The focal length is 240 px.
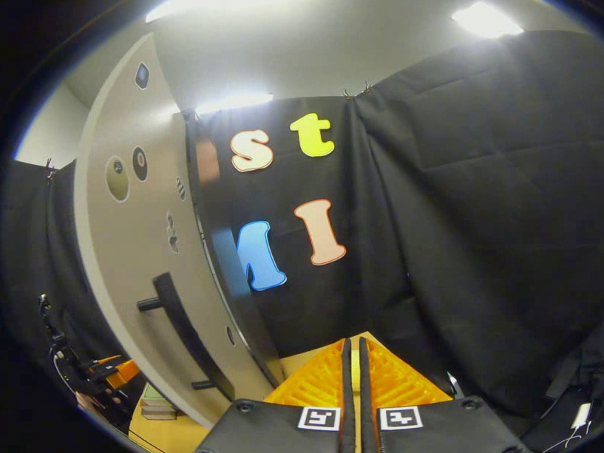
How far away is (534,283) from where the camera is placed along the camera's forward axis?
0.462 meters

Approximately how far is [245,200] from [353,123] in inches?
27.72

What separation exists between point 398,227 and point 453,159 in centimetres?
39.9

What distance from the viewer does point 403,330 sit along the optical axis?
0.930m

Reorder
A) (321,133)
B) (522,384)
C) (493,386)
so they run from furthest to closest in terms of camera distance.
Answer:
1. (321,133)
2. (493,386)
3. (522,384)

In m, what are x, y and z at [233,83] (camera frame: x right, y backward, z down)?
(-0.396, -0.974, -0.827)

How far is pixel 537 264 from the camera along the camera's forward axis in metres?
0.458

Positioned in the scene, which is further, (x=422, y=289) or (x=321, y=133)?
(x=321, y=133)

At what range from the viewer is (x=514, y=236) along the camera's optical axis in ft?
1.753

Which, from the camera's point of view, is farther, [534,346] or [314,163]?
[314,163]

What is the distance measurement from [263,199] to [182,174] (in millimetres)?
589

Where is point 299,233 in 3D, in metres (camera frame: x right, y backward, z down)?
(-0.013, -0.993, 0.031)

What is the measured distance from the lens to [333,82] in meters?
1.120

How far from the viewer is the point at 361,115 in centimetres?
110.4

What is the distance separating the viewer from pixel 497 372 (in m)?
0.520

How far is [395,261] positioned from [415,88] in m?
0.909

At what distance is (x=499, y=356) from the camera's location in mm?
536

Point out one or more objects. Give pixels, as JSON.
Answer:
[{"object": "pale ceiling", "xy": [351, 38]}]
